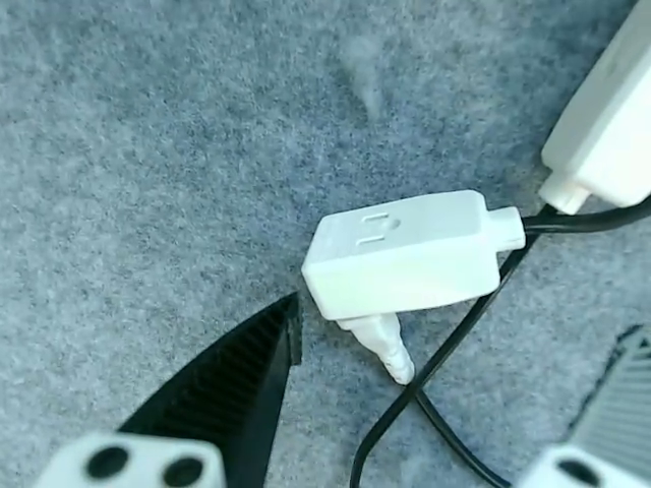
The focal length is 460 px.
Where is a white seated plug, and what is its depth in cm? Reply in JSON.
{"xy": [417, 253], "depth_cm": 11.5}
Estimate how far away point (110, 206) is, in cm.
17.6
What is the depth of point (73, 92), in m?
0.167
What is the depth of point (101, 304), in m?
0.187
